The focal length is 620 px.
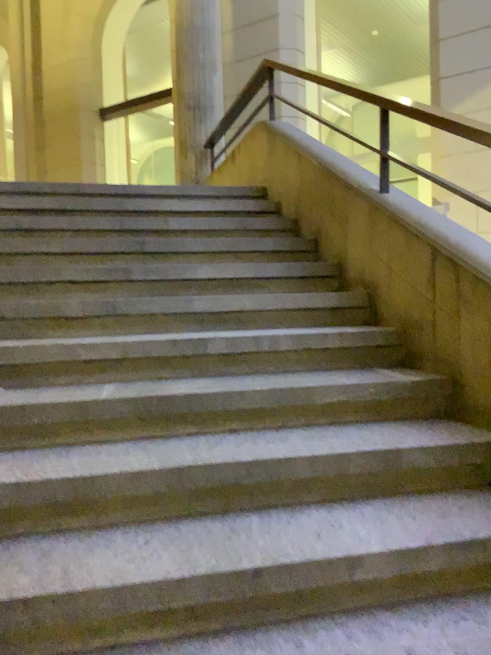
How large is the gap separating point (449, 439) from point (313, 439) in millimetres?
447

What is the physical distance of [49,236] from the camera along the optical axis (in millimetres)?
3189

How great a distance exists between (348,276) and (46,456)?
5.95 feet

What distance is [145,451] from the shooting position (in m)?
1.71

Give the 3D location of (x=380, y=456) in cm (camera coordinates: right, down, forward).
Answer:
(40, 38, 184)

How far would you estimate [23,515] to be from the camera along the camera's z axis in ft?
5.24

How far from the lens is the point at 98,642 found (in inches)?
52.5

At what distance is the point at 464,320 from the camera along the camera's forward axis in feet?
7.04

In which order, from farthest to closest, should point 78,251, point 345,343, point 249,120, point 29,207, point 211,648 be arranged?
point 249,120, point 29,207, point 78,251, point 345,343, point 211,648

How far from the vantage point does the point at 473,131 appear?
2273mm

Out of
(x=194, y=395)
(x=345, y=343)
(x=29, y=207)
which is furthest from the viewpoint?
(x=29, y=207)

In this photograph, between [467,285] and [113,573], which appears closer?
[113,573]

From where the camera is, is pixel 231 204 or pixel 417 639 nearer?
pixel 417 639

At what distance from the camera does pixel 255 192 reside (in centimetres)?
427

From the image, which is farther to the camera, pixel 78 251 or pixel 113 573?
pixel 78 251

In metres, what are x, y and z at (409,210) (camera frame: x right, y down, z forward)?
(0.72, -0.51, 2.71)

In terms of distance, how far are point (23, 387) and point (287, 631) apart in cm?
117

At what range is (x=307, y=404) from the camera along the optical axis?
84.4 inches

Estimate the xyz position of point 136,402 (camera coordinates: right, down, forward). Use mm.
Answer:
(-354, 241, 1996)

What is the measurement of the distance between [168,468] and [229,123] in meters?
3.87

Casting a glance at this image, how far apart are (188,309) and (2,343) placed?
0.78 meters

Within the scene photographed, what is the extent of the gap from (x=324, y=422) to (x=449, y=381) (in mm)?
509

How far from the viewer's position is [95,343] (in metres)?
2.31
